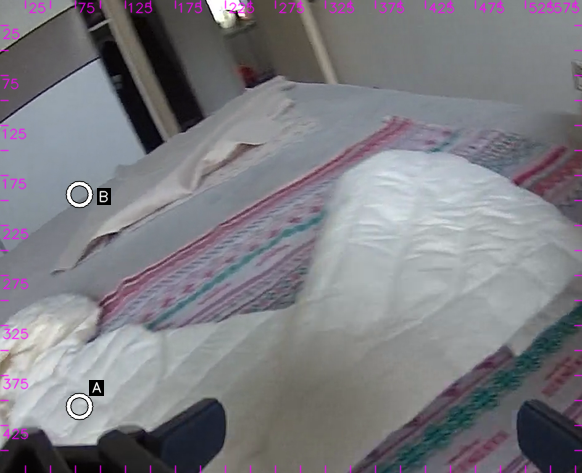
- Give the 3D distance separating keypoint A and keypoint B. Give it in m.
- around 1.967 metres
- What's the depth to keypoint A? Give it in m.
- around 0.317 metres
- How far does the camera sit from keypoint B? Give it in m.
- around 2.052 metres
